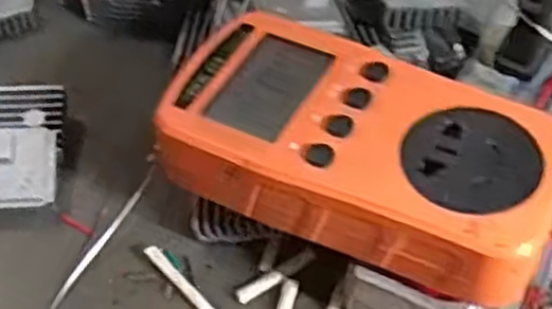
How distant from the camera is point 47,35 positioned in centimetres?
37.9

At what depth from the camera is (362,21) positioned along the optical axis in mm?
317

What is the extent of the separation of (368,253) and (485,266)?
0.037 m

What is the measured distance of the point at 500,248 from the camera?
22.6 cm

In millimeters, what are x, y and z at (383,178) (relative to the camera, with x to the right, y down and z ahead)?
(32, 7, 241)

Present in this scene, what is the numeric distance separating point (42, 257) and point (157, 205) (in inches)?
1.90

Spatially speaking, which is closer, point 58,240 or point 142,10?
point 58,240

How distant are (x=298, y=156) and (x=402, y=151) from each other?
32 millimetres

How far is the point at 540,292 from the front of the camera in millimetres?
277

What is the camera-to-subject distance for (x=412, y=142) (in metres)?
0.250

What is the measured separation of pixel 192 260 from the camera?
301 millimetres

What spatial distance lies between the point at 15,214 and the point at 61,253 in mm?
28

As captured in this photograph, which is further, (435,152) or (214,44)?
(214,44)

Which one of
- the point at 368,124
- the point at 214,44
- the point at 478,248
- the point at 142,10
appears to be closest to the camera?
the point at 478,248

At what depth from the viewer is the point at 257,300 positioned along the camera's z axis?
0.948ft

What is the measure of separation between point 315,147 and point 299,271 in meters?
0.065

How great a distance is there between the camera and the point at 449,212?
23.2 centimetres

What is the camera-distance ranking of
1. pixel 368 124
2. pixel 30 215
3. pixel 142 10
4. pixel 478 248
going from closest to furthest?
pixel 478 248, pixel 368 124, pixel 30 215, pixel 142 10

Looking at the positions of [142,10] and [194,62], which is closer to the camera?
[194,62]

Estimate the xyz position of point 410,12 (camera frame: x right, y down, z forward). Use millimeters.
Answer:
(51, -54, 306)

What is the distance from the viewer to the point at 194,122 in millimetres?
259

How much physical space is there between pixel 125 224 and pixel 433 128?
0.403 feet

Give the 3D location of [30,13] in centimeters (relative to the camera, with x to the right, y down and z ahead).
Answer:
(-11.9, -6.8, 38.2)
